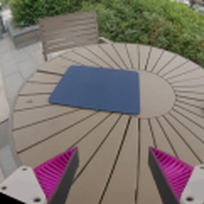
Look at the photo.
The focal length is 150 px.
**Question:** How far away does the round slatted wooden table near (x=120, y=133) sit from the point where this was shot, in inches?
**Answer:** Roughly 13.0 inches

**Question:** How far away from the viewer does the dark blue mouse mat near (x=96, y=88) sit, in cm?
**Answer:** Roughly 44.6 centimeters

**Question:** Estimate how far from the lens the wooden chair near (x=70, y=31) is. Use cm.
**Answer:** Roughly 102.1 centimeters

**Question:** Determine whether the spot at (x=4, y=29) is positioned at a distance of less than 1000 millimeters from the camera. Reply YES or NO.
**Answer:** NO

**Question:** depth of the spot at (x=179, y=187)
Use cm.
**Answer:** Roughly 7.4 centimeters

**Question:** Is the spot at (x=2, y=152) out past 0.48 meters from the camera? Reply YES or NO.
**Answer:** YES

